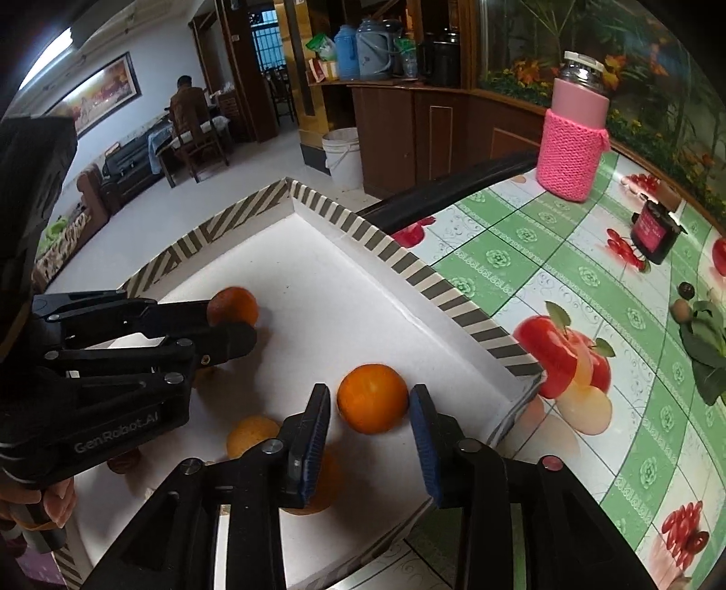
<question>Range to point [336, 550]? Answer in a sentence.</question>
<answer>It's about 3.8 inches away.</answer>
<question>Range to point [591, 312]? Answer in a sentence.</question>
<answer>It's about 6.4 inches away.</answer>
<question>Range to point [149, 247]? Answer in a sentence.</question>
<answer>It's about 67.0 inches away.</answer>
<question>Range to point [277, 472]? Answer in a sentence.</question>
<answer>It's about 2.7 inches away.</answer>
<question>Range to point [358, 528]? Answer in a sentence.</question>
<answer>It's about 4.0 inches away.</answer>
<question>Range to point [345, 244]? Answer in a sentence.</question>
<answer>It's about 7.3 inches away.</answer>
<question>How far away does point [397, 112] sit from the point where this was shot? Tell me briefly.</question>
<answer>Estimated at 40.5 inches.</answer>
